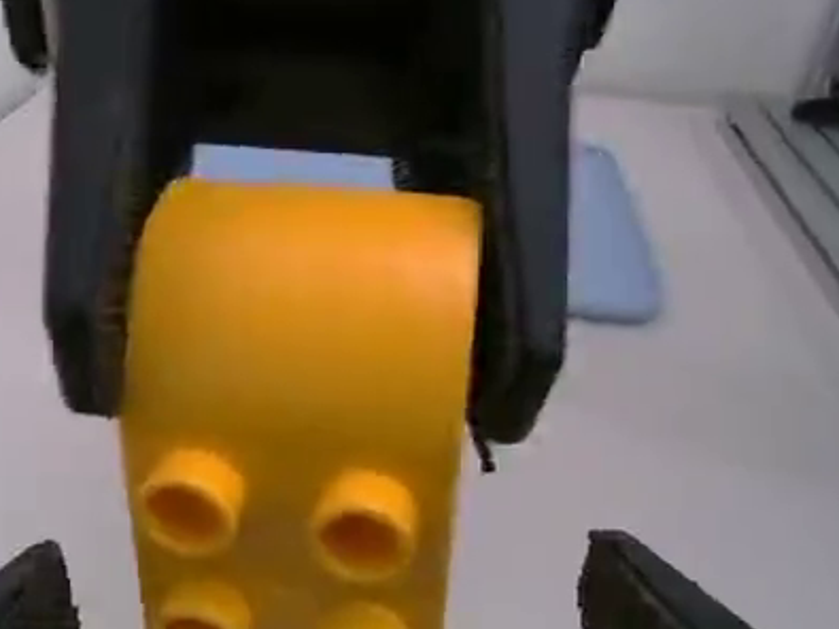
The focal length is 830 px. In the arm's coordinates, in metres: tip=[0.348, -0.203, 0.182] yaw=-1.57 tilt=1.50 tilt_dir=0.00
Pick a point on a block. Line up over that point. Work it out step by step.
Block: at (302, 398)
Going straight down, the gripper lands at: (330, 581)
Offset right in the picture ≈ -0.003 m
Offset up in the picture ≈ -0.008 m (as if seen from straight overhead; perspective puts the point's pixel above the landing spot)
Picture right, in the arm's axes = (cos(yaw), sin(yaw)) = (cos(-1.57), sin(-1.57)) = (0.001, -1.000)
Picture up, in the arm's axes = (-sin(yaw), cos(yaw)) = (1.000, 0.001)
Move = offset right × picture right + offset up × picture up = -0.003 × (0.001, -1.000) + (-0.008) × (1.000, 0.001) = (-0.008, 0.003) m
Target = tip + move = (0.348, -0.203) + (-0.008, 0.003) = (0.340, -0.200) m
Distance to move = √((-0.008)² + 0.003²) = 0.009 m
Lined up already (within 0.02 m)? 0.009 < 0.02, so yes
